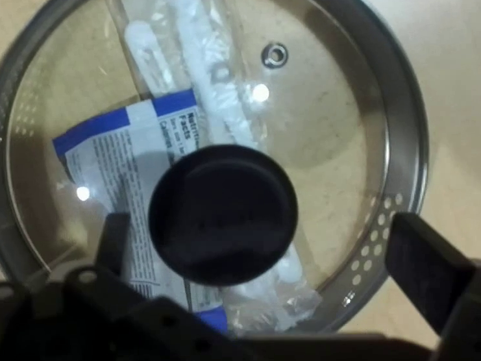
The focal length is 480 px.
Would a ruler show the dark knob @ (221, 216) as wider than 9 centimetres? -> no
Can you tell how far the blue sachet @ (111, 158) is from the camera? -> ~0.224 metres
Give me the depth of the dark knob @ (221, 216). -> ~0.169 metres
